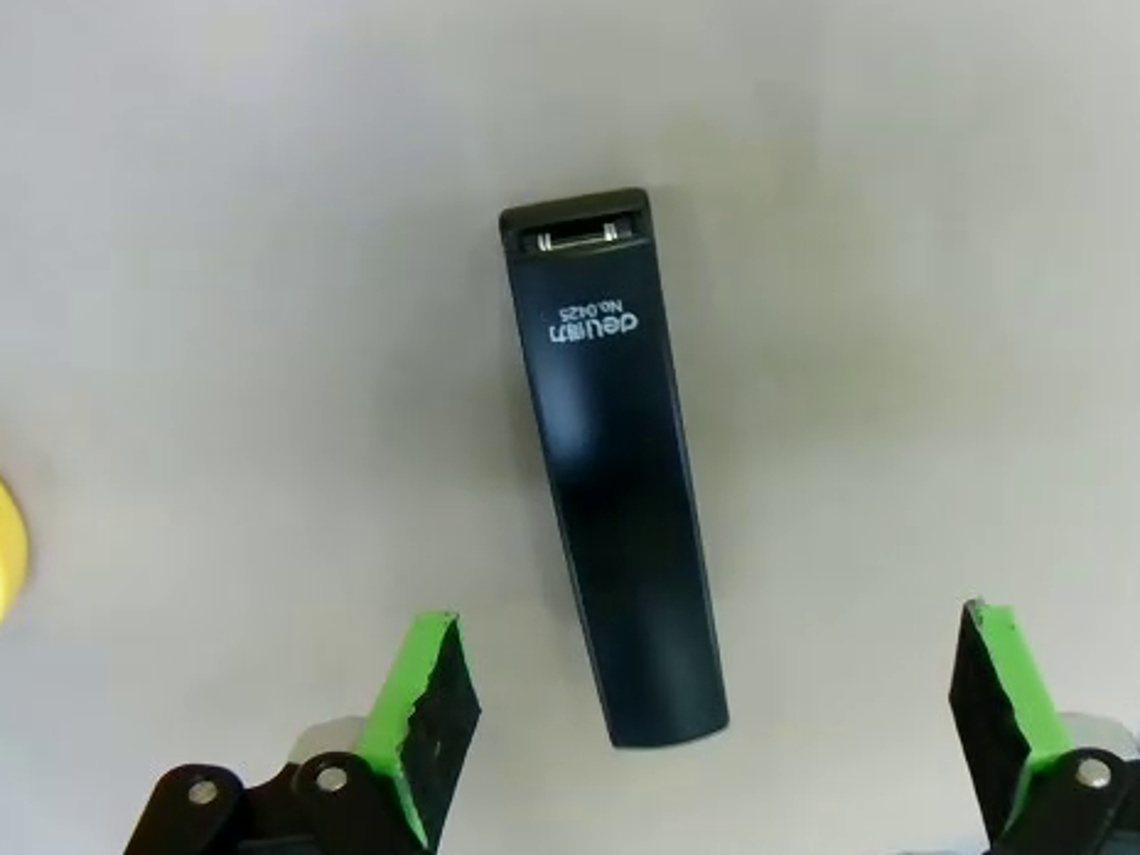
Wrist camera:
**Question:** Looking at the picture, what's the actual width of the black stapler (cm)?
**Answer:** 2.7 cm.

